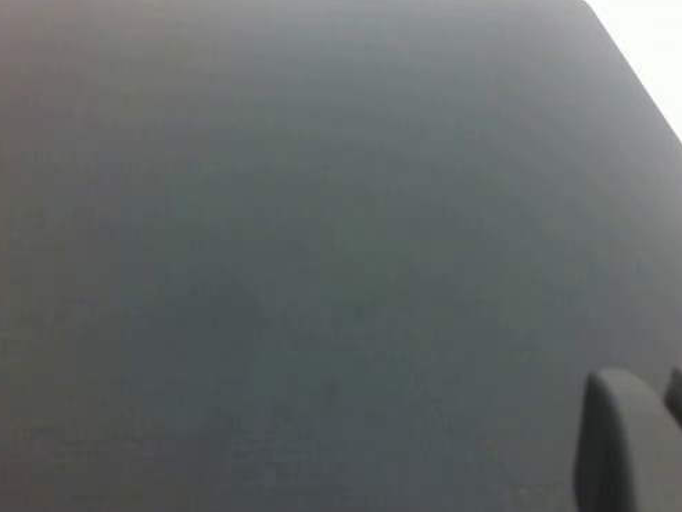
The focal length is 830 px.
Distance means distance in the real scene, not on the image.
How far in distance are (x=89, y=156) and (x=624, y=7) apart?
371mm

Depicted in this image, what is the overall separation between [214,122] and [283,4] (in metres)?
0.14

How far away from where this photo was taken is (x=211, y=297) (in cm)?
28.8

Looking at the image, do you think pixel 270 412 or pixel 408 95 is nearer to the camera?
pixel 270 412

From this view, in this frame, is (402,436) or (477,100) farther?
(477,100)

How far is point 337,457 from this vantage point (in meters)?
0.25

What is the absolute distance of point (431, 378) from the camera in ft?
0.91

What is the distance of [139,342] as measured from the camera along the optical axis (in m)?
0.27

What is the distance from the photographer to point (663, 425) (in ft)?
0.32

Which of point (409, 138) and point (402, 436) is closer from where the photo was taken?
point (402, 436)

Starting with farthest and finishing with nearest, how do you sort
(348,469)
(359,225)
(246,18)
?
1. (246,18)
2. (359,225)
3. (348,469)

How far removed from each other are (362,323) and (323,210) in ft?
0.21

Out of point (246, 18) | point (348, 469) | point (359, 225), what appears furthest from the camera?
point (246, 18)

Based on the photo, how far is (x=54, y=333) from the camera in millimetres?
266

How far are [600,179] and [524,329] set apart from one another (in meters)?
0.12

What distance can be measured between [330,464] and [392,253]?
10.4cm

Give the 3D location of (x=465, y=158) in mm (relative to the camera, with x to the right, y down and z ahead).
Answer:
(57, -45, 388)

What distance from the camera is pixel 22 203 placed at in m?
0.31

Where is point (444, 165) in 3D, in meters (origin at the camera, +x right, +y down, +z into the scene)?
(0.047, -0.041, 0.379)

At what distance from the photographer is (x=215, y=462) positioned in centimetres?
23.8

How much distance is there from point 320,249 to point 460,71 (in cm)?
18.4

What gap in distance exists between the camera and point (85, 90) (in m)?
0.37

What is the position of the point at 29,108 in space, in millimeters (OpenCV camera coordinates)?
(-132, -62, 356)
